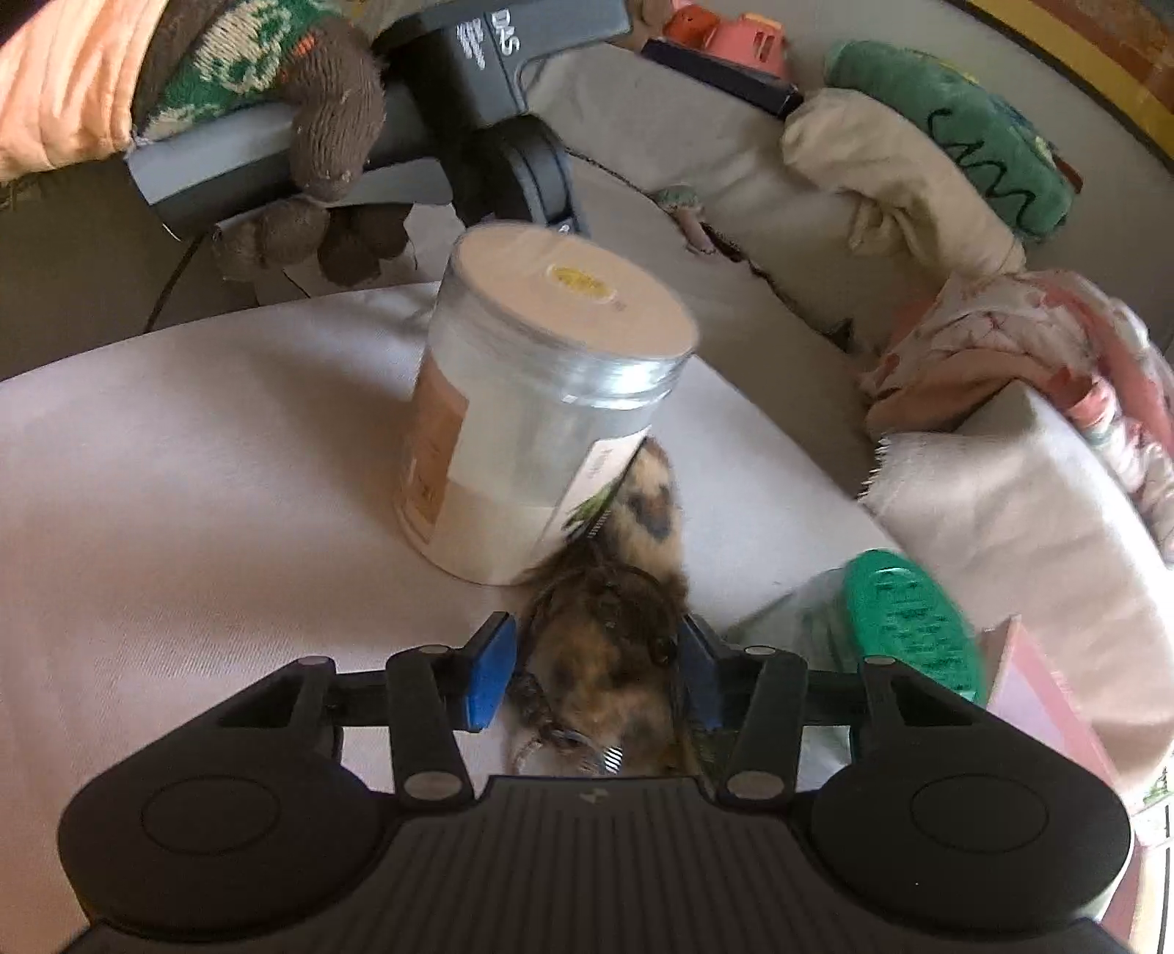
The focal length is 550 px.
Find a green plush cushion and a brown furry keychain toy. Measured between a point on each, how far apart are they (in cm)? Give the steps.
Green plush cushion: at (976, 127), depth: about 53.4 cm
Brown furry keychain toy: at (593, 677), depth: about 15.7 cm
Difference in the image plane: about 85.8 cm
Depth difference = 53.4 - 15.7 = 37.7 cm
Total distance = sqrt(difference in the image plane^2 + depth difference^2) = sqrt(85.8^2 + 37.7^2) = 93.7 cm
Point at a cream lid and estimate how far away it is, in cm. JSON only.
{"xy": [556, 282], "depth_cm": 13.9}
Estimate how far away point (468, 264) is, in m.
0.130
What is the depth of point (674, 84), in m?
0.833
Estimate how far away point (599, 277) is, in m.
0.151
